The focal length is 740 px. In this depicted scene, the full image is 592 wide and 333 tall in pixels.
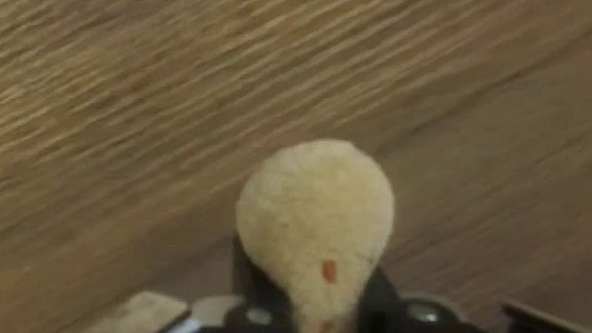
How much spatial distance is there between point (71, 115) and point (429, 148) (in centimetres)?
10.7

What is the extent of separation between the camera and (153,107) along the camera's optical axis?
0.209 m

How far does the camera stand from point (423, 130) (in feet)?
0.759

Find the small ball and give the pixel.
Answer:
(316, 199)

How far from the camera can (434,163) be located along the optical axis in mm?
235

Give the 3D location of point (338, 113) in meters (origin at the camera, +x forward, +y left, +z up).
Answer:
(0.223, -0.012, 0.015)

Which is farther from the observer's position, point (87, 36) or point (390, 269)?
point (390, 269)

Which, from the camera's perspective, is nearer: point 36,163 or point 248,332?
point 248,332

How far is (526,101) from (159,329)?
15.7 cm

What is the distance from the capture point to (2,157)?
202 millimetres

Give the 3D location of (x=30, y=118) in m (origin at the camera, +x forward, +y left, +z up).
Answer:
(0.201, 0.074, 0.014)

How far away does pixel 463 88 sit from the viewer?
231mm

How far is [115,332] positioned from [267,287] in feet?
0.116

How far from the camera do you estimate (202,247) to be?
22.5 cm

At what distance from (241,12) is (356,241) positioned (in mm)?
86

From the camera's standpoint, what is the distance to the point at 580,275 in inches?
10.17

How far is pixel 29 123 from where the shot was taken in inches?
7.94
